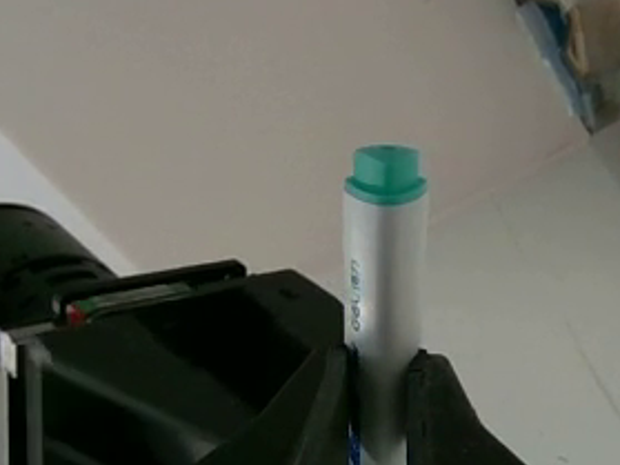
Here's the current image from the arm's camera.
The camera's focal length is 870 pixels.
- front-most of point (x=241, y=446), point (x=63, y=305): Point (x=241, y=446).
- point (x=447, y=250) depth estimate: 98 cm.
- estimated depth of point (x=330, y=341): 19 cm.
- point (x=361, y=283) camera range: 14 cm.
